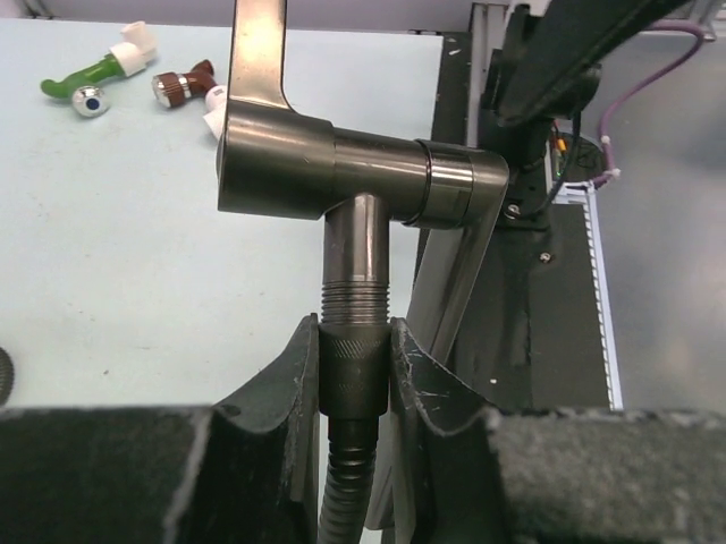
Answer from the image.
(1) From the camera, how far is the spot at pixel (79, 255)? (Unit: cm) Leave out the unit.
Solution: 44.1
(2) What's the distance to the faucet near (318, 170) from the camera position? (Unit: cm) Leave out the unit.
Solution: 12.0
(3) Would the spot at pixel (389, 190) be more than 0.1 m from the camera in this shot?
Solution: Yes
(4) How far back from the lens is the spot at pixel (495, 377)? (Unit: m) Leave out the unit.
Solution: 0.351
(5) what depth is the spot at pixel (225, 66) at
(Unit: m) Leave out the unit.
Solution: 0.601
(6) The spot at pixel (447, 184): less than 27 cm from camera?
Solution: Yes
